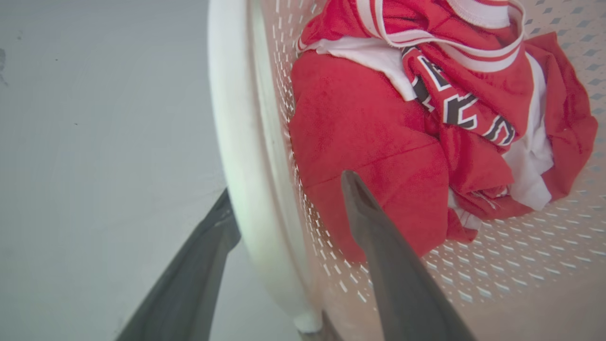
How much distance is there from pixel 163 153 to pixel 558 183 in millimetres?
356

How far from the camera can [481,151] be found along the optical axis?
0.581ft

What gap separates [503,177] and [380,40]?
0.482 ft

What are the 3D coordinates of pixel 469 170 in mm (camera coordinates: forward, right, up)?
(178, 129, -6)

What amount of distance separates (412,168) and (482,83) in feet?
0.281

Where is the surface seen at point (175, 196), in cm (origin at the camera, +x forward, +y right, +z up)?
(20.6, -11.4, -3.1)

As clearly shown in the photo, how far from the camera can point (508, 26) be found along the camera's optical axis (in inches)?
6.94

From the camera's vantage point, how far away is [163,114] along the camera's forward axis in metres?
0.207

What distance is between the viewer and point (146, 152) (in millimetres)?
206

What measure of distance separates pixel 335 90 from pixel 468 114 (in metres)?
0.104

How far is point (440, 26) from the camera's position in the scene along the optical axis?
0.578ft

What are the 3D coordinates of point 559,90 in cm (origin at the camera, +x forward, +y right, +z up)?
(18.9, 22.0, 6.2)

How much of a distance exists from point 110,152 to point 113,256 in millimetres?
95

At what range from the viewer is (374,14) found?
0.162 m

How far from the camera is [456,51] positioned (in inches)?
6.98

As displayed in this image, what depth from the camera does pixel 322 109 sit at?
0.605 feet

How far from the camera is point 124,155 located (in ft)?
0.674

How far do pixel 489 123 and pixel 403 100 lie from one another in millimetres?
67
